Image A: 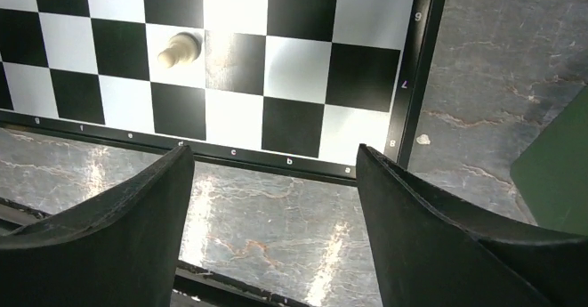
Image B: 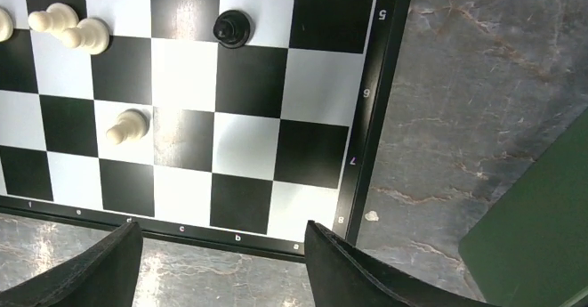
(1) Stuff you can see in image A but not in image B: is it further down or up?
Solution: Down
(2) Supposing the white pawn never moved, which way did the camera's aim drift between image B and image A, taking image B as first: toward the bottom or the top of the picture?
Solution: The bottom
